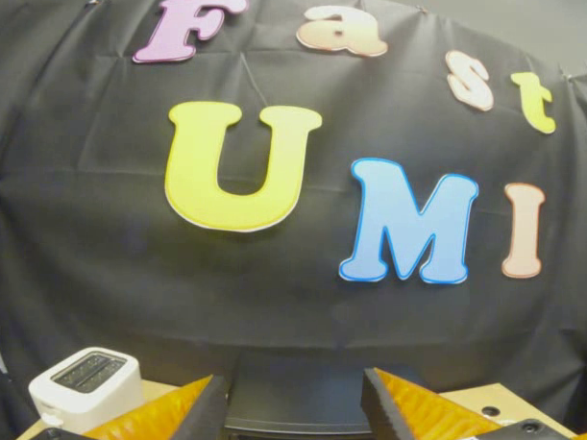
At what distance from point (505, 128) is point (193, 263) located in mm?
959

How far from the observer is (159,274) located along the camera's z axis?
0.628m

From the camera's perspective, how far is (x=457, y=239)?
699 mm

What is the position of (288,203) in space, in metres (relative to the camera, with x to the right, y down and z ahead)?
(-0.010, -0.042, 0.663)

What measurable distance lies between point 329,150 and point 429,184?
270 millimetres

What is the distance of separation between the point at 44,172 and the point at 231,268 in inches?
23.18

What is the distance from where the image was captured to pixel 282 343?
64.3 cm

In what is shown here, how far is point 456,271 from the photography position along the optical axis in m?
0.694

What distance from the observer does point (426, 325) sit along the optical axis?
0.673 metres

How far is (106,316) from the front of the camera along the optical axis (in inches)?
24.03

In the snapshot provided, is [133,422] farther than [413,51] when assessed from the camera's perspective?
No

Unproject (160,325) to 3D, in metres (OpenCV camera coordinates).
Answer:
(-0.306, 0.270, 0.622)

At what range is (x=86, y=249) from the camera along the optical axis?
2.009ft

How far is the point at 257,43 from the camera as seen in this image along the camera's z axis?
0.690 metres

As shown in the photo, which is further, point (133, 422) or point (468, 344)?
point (468, 344)

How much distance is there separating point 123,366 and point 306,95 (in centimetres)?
76.9

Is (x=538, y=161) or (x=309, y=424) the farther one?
(x=538, y=161)
